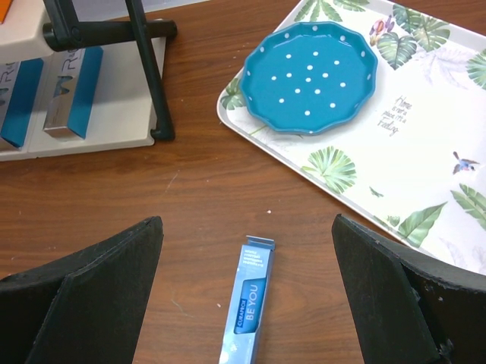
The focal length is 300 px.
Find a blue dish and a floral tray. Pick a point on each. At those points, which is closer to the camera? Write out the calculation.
Blue dish: pixel (309, 77), depth ~ 44.4 cm
Floral tray: pixel (405, 162), depth ~ 38.6 cm
Compare the depths: 38.6 < 44.4
Closer to the camera: floral tray
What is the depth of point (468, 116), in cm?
38.9
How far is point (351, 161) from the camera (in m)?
0.402
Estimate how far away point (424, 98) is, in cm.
40.8
